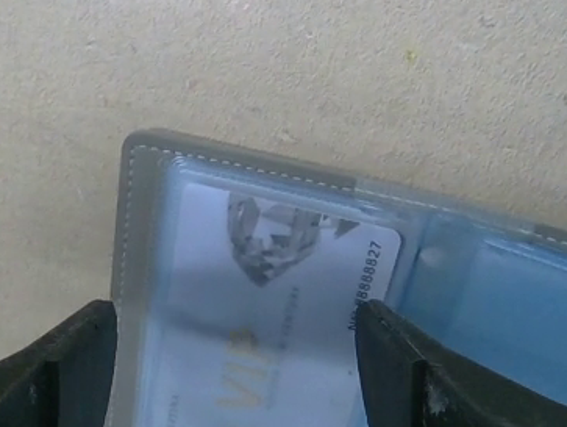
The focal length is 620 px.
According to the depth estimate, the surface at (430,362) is 10.3 centimetres from the camera.
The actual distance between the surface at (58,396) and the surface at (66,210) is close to 8.2 centimetres.
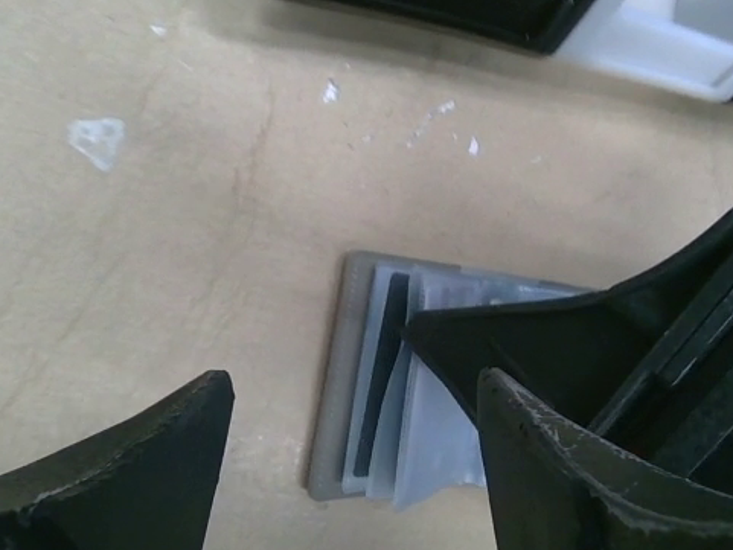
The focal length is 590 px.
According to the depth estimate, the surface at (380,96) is 24.0 centimetres from the camera.
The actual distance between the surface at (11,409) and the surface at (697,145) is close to 35.7 centimetres.
